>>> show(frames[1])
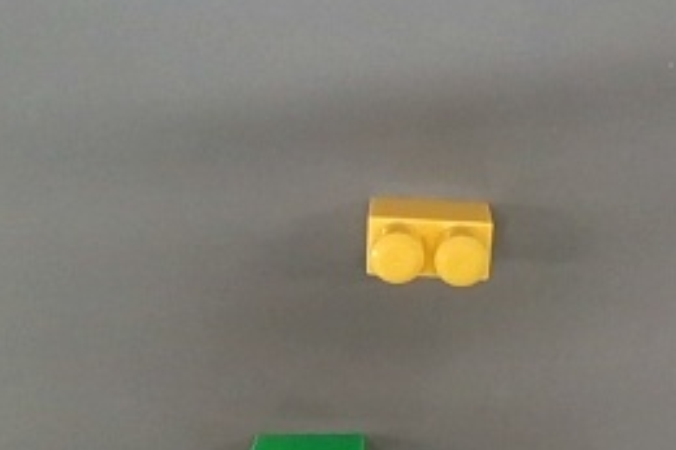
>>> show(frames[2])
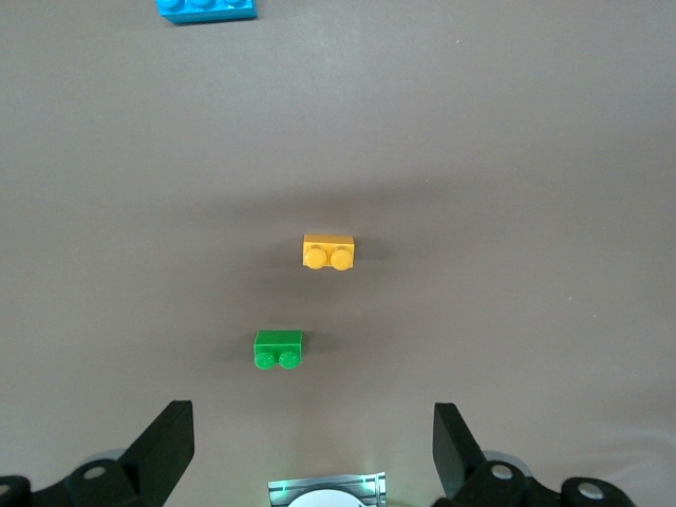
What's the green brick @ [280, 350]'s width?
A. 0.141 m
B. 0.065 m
B
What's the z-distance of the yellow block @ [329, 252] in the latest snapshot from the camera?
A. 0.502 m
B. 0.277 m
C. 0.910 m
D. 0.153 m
A
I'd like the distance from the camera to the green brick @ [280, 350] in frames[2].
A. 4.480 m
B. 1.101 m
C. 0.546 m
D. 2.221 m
C
